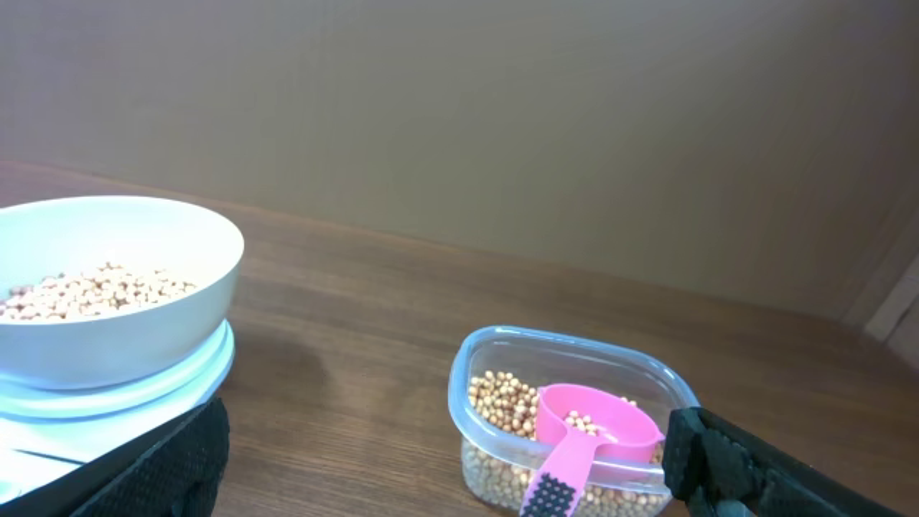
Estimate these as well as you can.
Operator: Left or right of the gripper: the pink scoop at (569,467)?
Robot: right
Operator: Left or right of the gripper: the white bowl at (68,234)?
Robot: left
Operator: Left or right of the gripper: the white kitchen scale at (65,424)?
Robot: left
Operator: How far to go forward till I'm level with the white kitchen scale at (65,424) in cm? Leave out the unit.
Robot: 12.5
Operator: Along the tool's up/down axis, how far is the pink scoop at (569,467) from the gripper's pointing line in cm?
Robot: 11.4 down
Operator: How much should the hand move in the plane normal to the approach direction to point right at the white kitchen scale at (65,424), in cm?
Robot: 22.2 left; 12.3 down
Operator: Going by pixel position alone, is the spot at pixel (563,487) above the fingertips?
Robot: no
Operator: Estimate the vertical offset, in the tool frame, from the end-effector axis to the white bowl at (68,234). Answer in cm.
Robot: 5.4 down
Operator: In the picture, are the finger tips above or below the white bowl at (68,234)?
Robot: below
